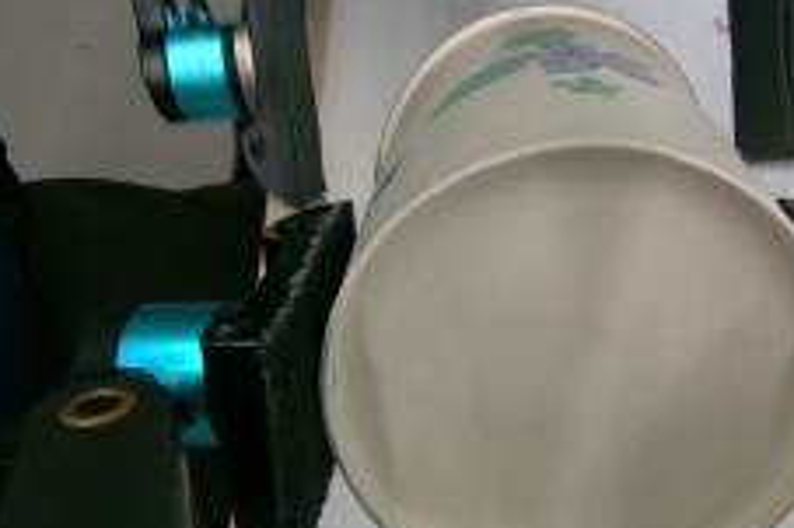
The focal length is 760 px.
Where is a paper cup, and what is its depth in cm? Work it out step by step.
Pixel: (582, 351)
Edge pixels: (349, 478), (751, 181)
Size in the image = sqrt((751 - 349)^2 + (478 - 181)^2) = 500 px
Real size ≈ 5.4 cm
Depth = focal length * real size / size in the image = 760 * 5.4 / 500 = 8.2 cm
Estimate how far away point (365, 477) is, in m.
0.09
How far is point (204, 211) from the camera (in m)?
0.37
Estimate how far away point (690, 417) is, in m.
0.09
